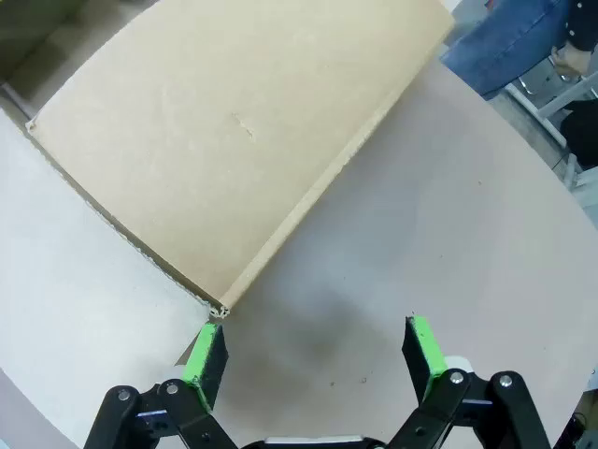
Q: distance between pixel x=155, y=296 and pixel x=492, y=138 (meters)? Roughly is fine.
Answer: 0.33
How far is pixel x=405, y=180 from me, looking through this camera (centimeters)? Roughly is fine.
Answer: 28
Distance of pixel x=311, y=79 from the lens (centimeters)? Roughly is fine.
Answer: 15
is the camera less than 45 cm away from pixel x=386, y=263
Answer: yes
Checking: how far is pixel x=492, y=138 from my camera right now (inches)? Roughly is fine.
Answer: 12
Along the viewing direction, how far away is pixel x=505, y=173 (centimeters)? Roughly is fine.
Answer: 30
